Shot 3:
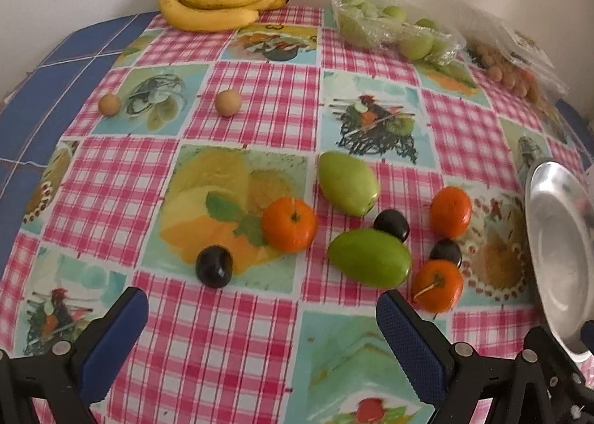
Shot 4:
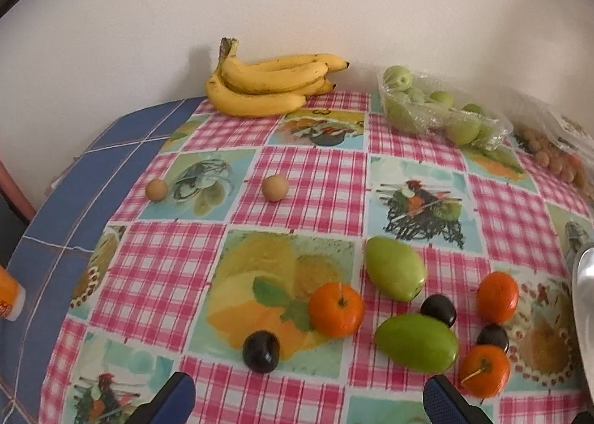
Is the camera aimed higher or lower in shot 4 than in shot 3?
Higher
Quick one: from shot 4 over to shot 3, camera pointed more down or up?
Down
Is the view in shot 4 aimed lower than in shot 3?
No
